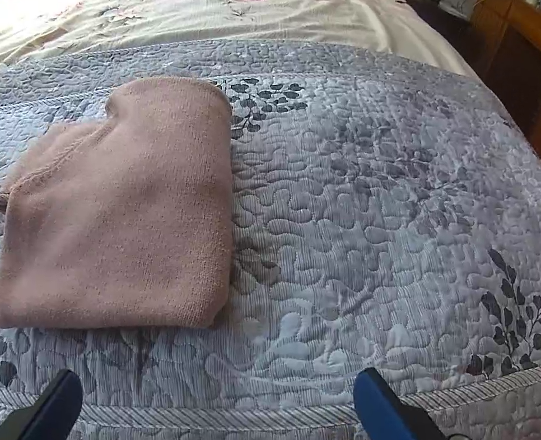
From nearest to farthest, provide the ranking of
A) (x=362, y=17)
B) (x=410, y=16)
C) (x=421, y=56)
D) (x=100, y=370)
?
(x=100, y=370), (x=421, y=56), (x=362, y=17), (x=410, y=16)

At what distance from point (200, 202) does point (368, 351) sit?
0.185 metres

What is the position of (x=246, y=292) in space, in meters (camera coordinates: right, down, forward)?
(-0.021, 0.063, 0.291)

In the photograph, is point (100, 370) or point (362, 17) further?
point (362, 17)

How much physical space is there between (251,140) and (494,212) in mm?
328

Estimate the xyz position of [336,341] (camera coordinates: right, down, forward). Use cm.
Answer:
(5.7, 9.8, 26.9)

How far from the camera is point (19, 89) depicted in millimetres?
511

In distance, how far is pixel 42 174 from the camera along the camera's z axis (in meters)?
0.290

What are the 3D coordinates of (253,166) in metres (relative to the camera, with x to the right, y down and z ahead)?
(-0.018, -0.060, 0.379)

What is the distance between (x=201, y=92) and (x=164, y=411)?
30.8 centimetres

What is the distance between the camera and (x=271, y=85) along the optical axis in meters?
0.510

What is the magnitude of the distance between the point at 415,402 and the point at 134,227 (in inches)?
10.83

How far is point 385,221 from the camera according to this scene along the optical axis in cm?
35.4

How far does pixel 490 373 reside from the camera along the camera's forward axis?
0.845 ft

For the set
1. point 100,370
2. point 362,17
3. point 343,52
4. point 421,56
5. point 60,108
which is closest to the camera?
point 100,370

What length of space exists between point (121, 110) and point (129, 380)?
11.14 inches

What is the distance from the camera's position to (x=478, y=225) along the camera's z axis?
14.16 inches

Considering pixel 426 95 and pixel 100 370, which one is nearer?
pixel 100 370

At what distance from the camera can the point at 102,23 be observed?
2.299 ft

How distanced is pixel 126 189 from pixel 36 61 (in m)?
0.575

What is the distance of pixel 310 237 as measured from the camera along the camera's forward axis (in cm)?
32.7

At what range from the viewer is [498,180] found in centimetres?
43.0

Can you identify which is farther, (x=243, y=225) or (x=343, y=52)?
(x=343, y=52)
